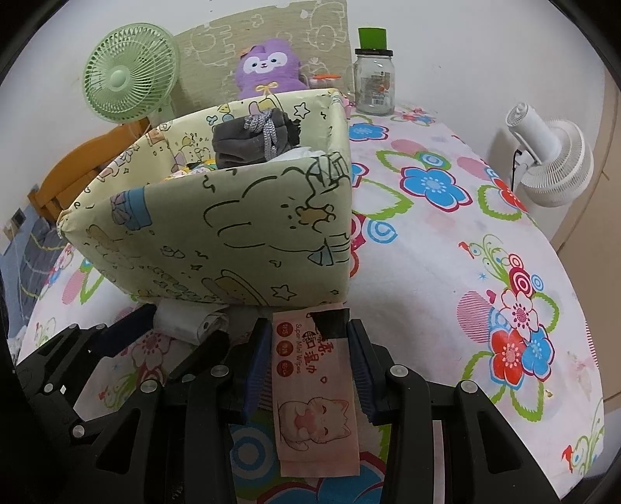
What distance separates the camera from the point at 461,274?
147 mm

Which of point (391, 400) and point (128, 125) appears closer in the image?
point (391, 400)

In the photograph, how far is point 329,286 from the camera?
0.387 ft

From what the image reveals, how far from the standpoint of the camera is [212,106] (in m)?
0.47

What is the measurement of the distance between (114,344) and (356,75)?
1.670 ft

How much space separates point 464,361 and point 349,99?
0.55m

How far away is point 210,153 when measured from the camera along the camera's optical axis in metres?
0.20

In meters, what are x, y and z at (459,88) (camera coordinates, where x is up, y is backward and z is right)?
(0.456, -0.394, 0.388)

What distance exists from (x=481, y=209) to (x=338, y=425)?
0.741ft

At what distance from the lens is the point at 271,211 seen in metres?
0.08

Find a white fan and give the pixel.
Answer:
(550, 154)

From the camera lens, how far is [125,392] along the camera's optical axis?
0.12 metres

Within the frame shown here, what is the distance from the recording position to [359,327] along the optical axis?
108 millimetres

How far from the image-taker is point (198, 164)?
0.567ft

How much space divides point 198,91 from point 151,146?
16.64 inches

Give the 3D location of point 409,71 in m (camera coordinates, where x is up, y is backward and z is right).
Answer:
(0.463, -0.391, 0.240)

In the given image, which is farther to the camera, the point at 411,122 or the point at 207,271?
the point at 411,122

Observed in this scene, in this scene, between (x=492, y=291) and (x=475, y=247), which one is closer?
(x=492, y=291)
